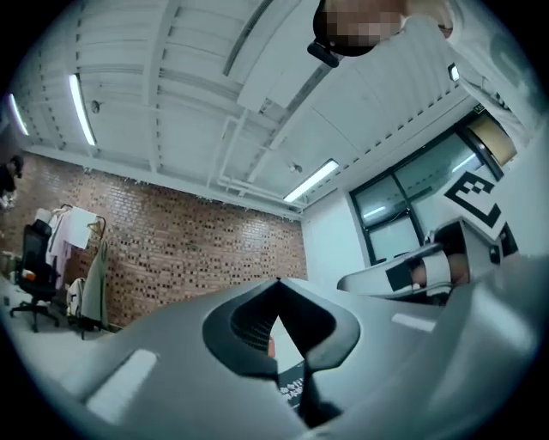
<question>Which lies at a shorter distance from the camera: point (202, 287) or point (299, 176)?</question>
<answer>Point (202, 287), I think.</answer>
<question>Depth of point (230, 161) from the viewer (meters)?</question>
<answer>I'd say 2.08 metres.</answer>
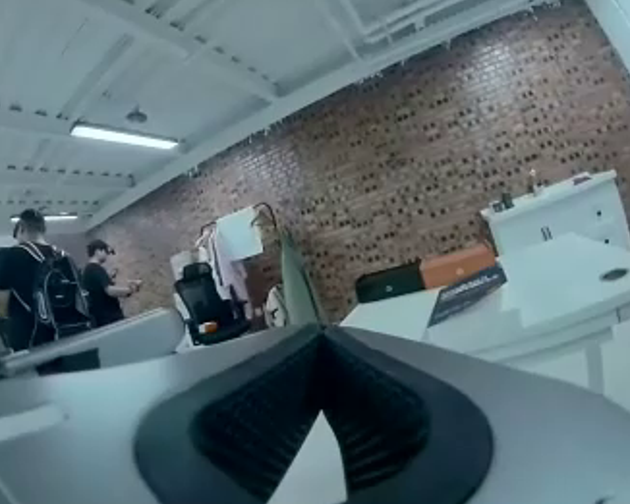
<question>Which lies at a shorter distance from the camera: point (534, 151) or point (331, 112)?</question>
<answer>Point (534, 151), I think.</answer>
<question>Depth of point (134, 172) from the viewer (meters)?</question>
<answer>I'd say 4.26 metres.</answer>
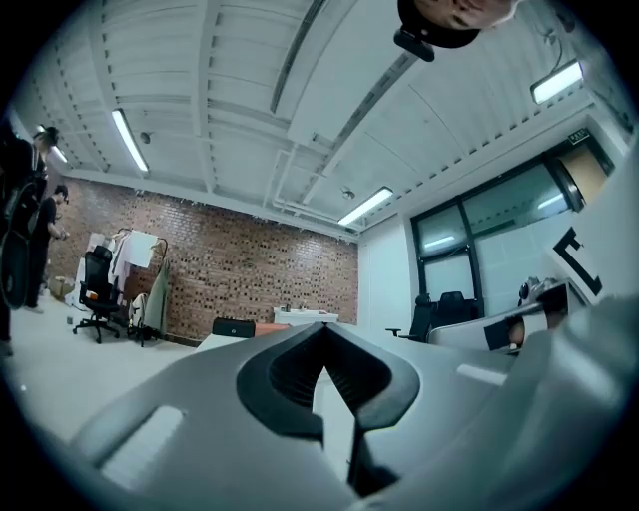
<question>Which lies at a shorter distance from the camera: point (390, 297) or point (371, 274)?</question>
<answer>Point (390, 297), I think.</answer>
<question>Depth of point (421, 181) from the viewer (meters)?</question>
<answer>I'd say 2.08 metres.</answer>
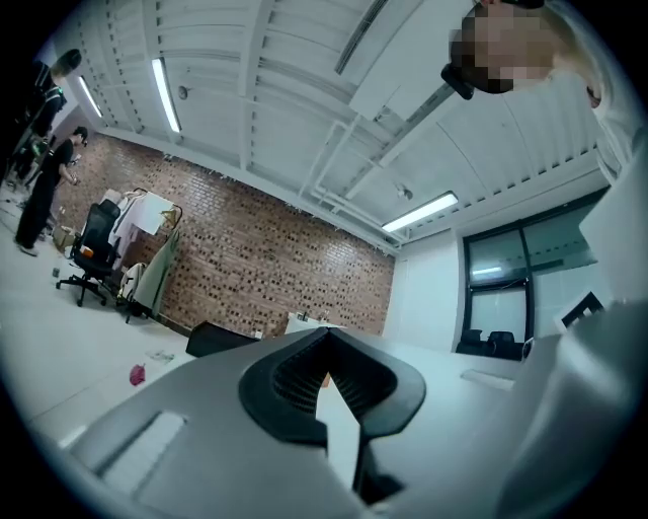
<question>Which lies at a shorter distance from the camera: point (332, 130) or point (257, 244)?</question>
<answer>Point (332, 130), I think.</answer>
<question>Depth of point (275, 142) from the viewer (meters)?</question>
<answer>I'd say 1.84 metres.</answer>
